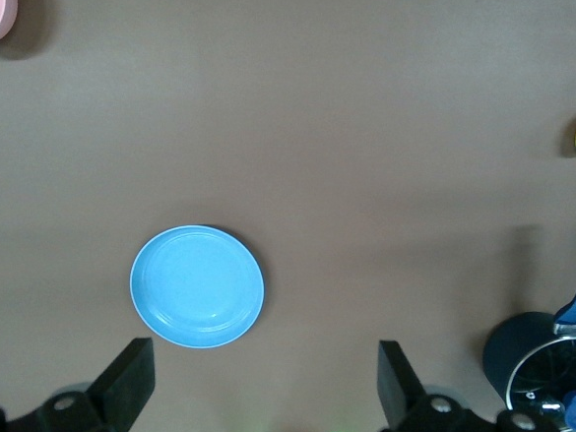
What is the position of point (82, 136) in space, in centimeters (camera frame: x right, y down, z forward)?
(-28.9, -11.2, 53.6)

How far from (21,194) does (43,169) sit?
0.173ft

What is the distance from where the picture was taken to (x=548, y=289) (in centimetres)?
59.5

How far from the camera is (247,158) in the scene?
0.545 m

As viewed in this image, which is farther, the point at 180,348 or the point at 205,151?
the point at 180,348

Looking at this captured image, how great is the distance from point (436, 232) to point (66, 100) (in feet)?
1.848

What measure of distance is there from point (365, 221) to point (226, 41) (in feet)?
1.045

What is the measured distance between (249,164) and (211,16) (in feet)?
0.663

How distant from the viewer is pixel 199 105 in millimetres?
526

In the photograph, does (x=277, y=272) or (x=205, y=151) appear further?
(x=277, y=272)

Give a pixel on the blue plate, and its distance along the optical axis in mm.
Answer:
(196, 286), 588 mm

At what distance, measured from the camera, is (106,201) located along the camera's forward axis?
0.560m

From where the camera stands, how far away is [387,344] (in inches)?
5.61

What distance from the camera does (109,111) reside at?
52.8 cm

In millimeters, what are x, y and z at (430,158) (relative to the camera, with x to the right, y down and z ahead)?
(206, -83, 544)

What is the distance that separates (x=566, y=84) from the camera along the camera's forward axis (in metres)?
0.518

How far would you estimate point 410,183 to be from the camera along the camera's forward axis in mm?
553

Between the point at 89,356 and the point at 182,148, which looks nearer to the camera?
the point at 182,148
